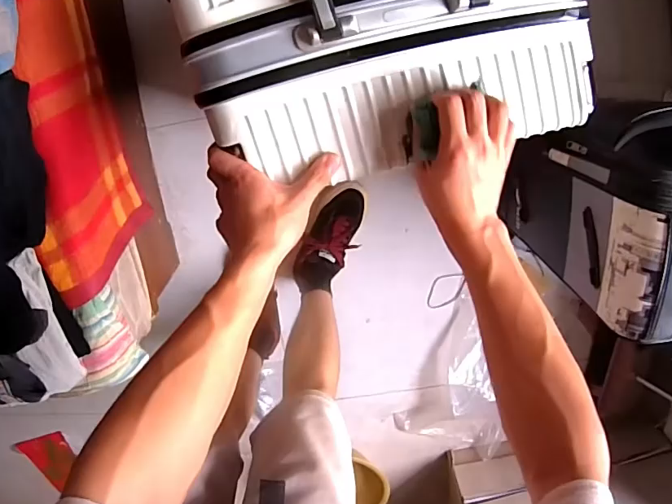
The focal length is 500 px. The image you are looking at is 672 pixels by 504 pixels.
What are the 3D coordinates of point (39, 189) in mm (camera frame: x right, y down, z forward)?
(-399, -88, 587)

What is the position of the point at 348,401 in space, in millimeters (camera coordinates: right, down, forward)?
(38, 431, 1399)

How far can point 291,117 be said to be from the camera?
1.482ft

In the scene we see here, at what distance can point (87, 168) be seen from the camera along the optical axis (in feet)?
2.255

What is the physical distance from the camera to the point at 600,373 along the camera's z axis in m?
1.325

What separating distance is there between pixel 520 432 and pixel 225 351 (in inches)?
9.80

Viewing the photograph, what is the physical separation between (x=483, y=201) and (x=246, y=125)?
229 millimetres

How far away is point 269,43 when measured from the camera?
1.369ft

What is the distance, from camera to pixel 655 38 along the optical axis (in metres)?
1.039

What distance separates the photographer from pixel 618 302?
58.5 centimetres

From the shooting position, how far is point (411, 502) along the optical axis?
4.804 feet

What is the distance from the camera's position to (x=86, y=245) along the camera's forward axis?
26.37 inches

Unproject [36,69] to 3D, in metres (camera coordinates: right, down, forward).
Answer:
(-0.412, -0.259, 0.572)

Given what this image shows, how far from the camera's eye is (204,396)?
1.096 feet

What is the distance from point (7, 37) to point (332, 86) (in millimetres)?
457
